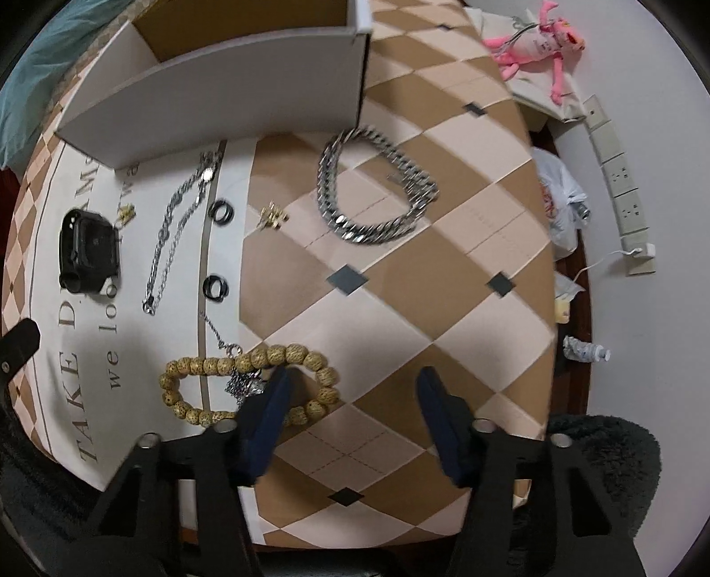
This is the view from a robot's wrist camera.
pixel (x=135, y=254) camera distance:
12.7 cm
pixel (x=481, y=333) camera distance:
13.3 cm
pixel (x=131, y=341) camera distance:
12.3 cm
